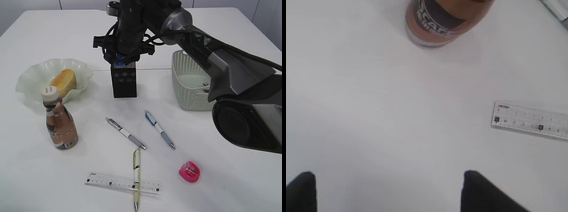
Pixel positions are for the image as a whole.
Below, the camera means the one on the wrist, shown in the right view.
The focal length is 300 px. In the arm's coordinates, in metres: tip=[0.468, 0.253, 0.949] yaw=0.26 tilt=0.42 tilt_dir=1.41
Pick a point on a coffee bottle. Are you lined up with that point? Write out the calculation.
Coffee bottle: pixel (447, 11)
Going straight down, the gripper lands at: (354, 148)
Gap right in the image ≈ 0.061 m
Gap up in the image ≈ 0.110 m
Image right, in the arm's axes = (cos(yaw), sin(yaw)) = (cos(0.26), sin(0.26)) = (0.966, 0.257)
Image up, in the arm's axes = (-sin(yaw), cos(yaw)) = (-0.257, 0.966)
Move = gap right · image right + gap up · image up = 0.061 · (0.966, 0.257) + 0.110 · (-0.257, 0.966) = (0.031, 0.122) m
Target = tip + move = (0.468, 0.253) + (0.031, 0.122) = (0.499, 0.375) m
Length of the move = √(0.031² + 0.122²) = 0.126 m
Lined up (within 0.02 m)? 0.126 ≥ 0.02, so no
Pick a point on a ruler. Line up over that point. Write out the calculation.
Ruler: pixel (533, 121)
Going straight down, the gripper lands at: (354, 148)
Gap right in the image ≈ 0.196 m
Gap up in the image ≈ 0.028 m
Image right, in the arm's axes = (cos(yaw), sin(yaw)) = (cos(0.26), sin(0.26)) = (0.966, 0.257)
Image up, in the arm's axes = (-sin(yaw), cos(yaw)) = (-0.257, 0.966)
Move = gap right · image right + gap up · image up = 0.196 · (0.966, 0.257) + 0.028 · (-0.257, 0.966) = (0.182, 0.077) m
Target = tip + move = (0.468, 0.253) + (0.182, 0.077) = (0.650, 0.330) m
Length of the move = √(0.182² + 0.077²) = 0.198 m
Lined up before moving (within 0.02 m)? 0.198 ≥ 0.02, so no
